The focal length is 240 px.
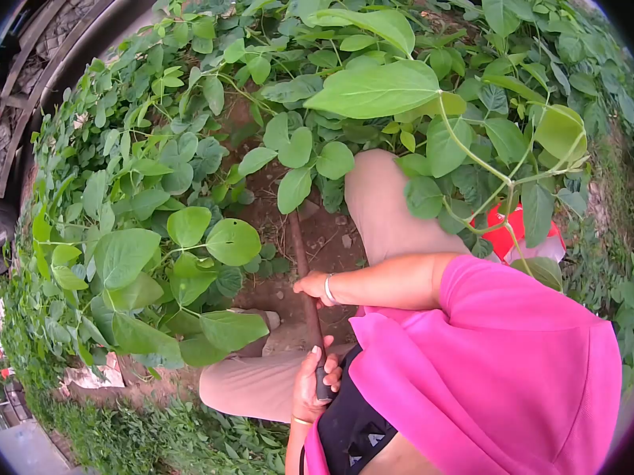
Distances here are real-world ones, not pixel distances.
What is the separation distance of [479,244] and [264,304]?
70.6cm

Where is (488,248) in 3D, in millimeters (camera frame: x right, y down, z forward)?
(379, 23, 440)

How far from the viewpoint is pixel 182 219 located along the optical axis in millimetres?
291

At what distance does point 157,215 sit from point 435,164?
1.583ft

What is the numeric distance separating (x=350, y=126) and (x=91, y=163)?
1.19 metres

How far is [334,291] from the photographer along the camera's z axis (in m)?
0.41

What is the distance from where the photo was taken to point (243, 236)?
309 millimetres

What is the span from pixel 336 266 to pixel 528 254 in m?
0.72

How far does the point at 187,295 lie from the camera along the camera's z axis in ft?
0.97

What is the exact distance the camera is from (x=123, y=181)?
0.36 metres

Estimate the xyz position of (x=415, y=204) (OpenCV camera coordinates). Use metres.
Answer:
(0.143, -0.048, 0.333)

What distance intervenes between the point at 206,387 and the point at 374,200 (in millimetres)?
481

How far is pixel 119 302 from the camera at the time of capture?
0.759 ft

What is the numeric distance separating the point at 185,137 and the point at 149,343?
1.335 ft

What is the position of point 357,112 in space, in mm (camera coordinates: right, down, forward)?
(24, -71, 125)

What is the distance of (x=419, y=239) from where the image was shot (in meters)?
0.37

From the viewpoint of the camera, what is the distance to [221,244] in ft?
0.94

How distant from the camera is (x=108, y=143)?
434mm
